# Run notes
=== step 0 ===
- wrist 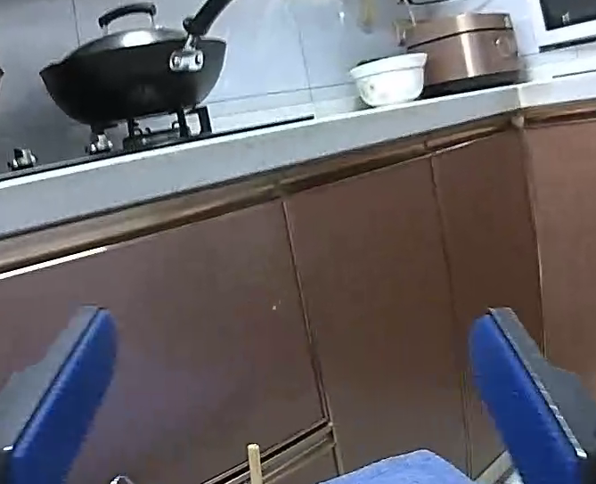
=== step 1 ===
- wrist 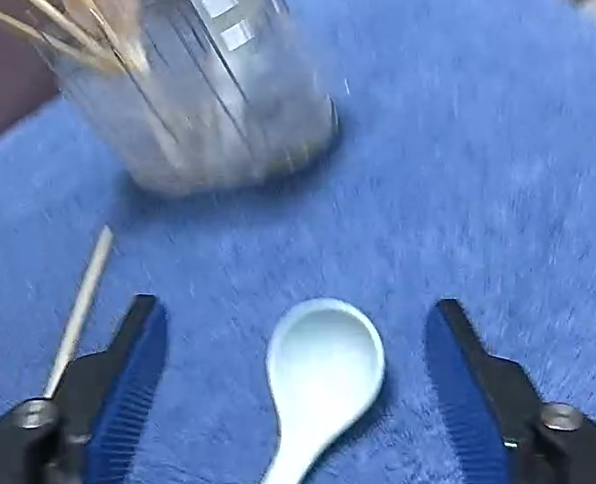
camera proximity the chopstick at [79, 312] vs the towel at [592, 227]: The towel
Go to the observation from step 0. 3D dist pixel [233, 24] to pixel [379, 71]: 0.38 meters
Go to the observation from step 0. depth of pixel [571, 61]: 1.36 meters
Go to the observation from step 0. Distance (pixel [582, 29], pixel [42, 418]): 1.58 meters
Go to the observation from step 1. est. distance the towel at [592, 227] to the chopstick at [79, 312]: 0.28 meters
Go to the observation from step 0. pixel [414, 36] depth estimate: 1.41 meters
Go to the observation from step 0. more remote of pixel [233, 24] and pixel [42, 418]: Pixel [233, 24]
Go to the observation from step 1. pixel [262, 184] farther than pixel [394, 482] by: 0.13 meters
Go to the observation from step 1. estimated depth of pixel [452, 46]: 0.34 meters
